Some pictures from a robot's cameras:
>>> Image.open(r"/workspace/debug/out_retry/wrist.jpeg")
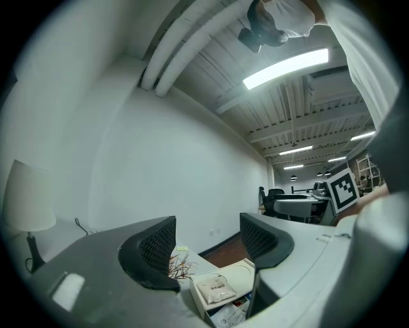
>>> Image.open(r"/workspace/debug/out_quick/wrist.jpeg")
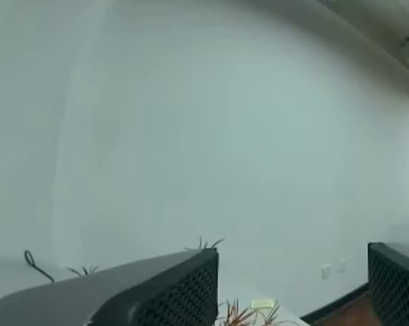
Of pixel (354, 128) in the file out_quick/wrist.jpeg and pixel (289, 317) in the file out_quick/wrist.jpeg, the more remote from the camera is pixel (354, 128) in the file out_quick/wrist.jpeg.
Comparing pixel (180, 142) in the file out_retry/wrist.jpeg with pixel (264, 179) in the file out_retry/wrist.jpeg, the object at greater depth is pixel (264, 179) in the file out_retry/wrist.jpeg.
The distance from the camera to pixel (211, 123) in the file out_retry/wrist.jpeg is 1.88 metres.
